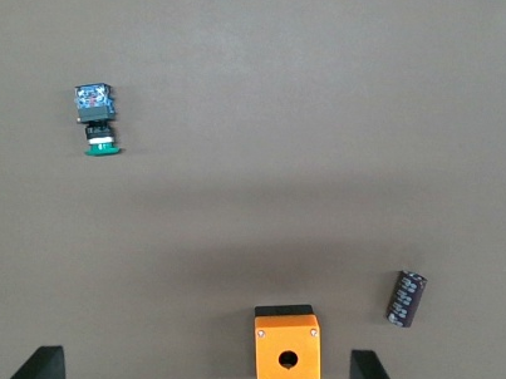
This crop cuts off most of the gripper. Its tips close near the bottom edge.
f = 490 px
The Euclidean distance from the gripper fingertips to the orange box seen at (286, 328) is 397 mm.
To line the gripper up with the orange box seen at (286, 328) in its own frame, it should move 62 mm right and 144 mm down.
